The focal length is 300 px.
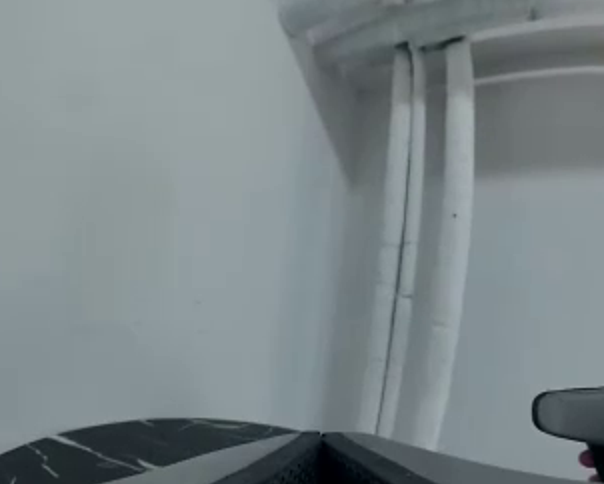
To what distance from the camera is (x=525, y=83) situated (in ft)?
2.936

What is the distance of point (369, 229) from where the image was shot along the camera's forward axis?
1.122 m

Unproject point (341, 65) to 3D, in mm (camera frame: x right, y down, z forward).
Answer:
(153, -724, 1162)

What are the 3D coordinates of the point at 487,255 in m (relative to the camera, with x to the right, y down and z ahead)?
(0.587, 0.028, 0.870)

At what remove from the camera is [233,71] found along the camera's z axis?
2.659ft

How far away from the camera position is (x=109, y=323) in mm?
553

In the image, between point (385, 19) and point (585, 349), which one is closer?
point (585, 349)

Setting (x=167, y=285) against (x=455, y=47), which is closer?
(x=167, y=285)

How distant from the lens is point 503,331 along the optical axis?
785 mm

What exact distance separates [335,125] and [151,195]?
79.2cm

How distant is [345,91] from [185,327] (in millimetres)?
1113

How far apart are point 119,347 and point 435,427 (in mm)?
816

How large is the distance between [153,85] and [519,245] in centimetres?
109.1

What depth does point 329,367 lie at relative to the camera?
1082 mm

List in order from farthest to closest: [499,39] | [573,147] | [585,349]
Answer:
1. [499,39]
2. [573,147]
3. [585,349]

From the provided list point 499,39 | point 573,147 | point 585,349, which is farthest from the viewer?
point 499,39

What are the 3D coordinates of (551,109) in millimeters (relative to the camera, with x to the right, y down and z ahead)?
(830, -480, 827)

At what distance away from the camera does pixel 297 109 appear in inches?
39.77

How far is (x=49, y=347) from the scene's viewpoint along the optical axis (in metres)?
0.453

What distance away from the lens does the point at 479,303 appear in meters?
0.849

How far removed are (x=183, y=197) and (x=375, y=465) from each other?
719 mm

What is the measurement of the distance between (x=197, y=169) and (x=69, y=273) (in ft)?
1.239

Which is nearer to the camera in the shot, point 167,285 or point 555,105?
point 167,285
